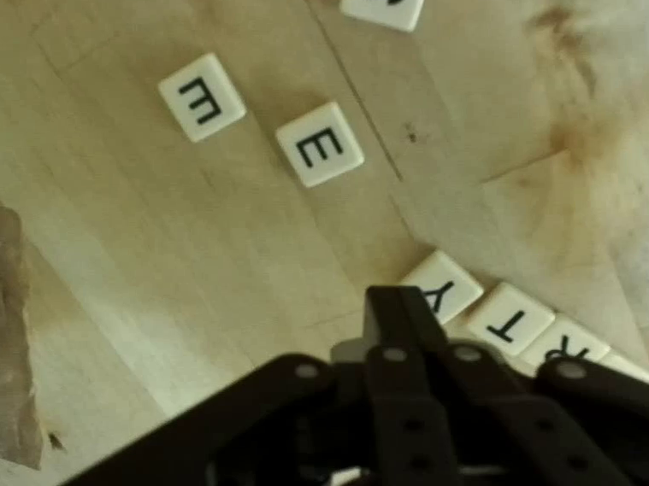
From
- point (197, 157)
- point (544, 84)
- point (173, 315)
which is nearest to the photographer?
point (544, 84)

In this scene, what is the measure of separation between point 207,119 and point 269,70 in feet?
0.071

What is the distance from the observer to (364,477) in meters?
0.096

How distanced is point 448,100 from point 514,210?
0.036 meters

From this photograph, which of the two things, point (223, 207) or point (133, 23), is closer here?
point (133, 23)

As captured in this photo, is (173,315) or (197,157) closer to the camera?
(197,157)

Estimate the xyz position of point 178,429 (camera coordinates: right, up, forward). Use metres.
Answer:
(-0.024, -0.030, 0.100)

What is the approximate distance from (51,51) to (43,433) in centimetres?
16.2

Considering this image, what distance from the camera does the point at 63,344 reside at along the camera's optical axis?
0.228 metres

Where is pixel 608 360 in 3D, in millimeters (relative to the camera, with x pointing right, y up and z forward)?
(84, -35, 192)

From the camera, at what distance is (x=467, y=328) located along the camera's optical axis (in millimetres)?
197

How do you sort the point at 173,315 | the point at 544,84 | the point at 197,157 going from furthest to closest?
the point at 173,315
the point at 197,157
the point at 544,84

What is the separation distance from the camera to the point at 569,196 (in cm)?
17.2

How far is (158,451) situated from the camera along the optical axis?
94 mm

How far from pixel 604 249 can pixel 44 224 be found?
172mm

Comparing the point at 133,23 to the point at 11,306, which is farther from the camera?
the point at 11,306

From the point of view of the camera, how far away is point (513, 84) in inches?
6.34

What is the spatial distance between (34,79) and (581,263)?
0.543ft

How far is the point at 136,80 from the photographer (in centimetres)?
17.5

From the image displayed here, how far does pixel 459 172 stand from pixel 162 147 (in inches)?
3.36

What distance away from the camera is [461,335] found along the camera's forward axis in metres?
0.198

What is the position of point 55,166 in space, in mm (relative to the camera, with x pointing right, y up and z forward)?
(-85, 24, 193)

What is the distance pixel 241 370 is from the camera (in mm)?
220
